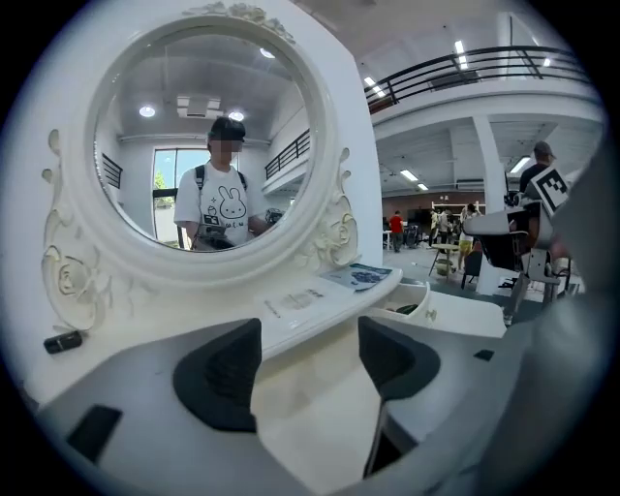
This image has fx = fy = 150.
[request] What is the depth separation between the spot at (203, 313) and the spot at (387, 167), the farther of the two?
(a) 248 inches (b) 135 inches
[reply] b
[request] Distance of the spot at (303, 363) from the lens?
(a) 8 inches (b) 5 inches (c) 3 inches
[reply] a
[request] Between the spot at (376, 170) and the spot at (278, 325), which is further from where the shot was taken?
(a) the spot at (376, 170) (b) the spot at (278, 325)
[reply] a
[request] Range to the spot at (208, 277)?
(a) 30 inches (b) 7 inches (c) 15 inches (d) 3 inches
[reply] b
[request] how far away is the spot at (334, 187) from the camera in this shot
(a) 5 inches (b) 13 inches (c) 8 inches (d) 3 inches
[reply] b
[request] how far is it the spot at (387, 167) to the spot at (278, 325)
(a) 536 inches (b) 186 inches (c) 316 inches (d) 909 inches
[reply] b
[request] Judging from the image, how far is the spot at (203, 313) from the spot at (303, 363)?
(a) 7 inches (b) 5 inches (c) 4 inches
[reply] a
